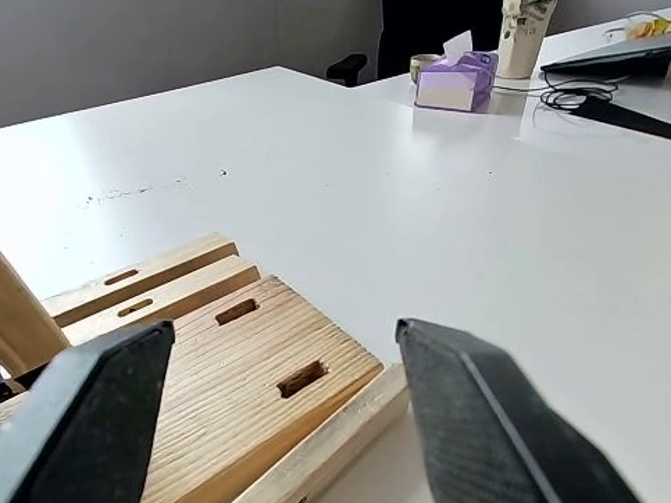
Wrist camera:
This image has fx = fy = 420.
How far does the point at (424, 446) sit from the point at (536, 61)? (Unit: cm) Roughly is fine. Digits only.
97
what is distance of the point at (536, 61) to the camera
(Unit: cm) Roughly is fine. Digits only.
90
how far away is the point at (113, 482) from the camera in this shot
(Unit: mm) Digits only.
65
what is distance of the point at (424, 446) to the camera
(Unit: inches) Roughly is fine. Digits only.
3
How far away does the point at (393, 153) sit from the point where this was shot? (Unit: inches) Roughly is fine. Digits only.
23
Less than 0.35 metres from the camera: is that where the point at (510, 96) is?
Nope
